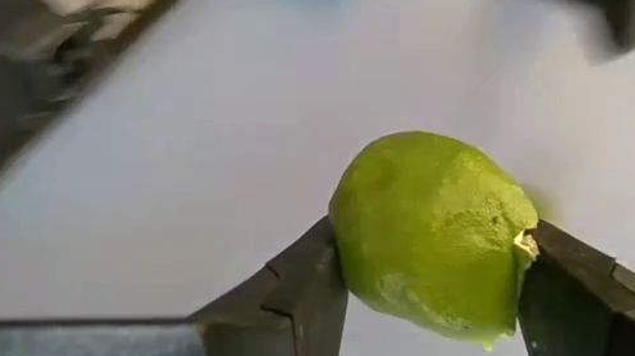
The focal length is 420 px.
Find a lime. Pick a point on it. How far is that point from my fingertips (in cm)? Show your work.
Where the fingertips would meet: pixel (421, 234), depth ≈ 10.9 cm
Lime: pixel (433, 213), depth ≈ 8.2 cm
Forward = object depth - fingertip depth = 8.2 - 10.9 = -2.7 cm
Right of the fingertips ≈ 0.0 cm
Down from the fingertips ≈ -0.9 cm
Total distance = √(forward² + right² + down²) = √((-2.7)² + 0.0² + (-0.9)²) = 2.8 cm
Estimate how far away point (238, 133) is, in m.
0.327
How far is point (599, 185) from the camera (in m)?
0.401
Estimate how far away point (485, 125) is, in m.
0.405
